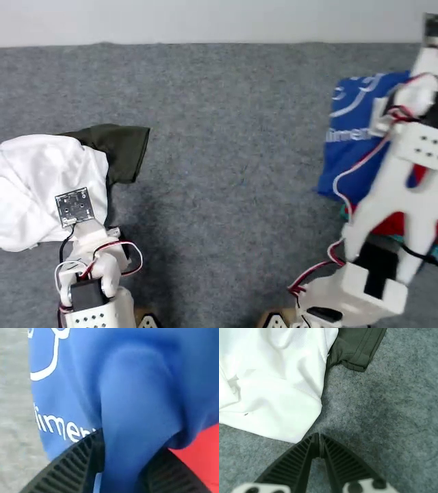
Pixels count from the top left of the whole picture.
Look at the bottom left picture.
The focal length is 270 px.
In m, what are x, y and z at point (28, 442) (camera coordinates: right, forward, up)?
(-0.087, 0.310, -0.035)

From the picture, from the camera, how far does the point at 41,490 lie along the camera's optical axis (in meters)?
0.095

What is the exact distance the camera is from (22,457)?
0.310 meters

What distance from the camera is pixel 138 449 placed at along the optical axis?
0.112 m

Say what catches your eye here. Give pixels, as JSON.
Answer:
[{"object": "blue shirt", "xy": [157, 352]}]

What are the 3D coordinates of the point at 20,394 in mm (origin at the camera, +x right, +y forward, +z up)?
(-97, 311, 18)

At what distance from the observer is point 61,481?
9.9 centimetres

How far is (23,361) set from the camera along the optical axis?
12.28 inches

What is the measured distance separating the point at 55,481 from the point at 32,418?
22.3 centimetres

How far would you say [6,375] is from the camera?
0.313 metres

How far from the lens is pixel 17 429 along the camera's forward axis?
0.311 metres

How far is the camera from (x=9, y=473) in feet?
1.017

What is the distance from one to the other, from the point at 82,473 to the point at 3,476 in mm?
237

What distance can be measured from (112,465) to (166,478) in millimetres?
28

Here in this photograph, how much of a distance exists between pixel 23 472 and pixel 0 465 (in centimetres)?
2.5
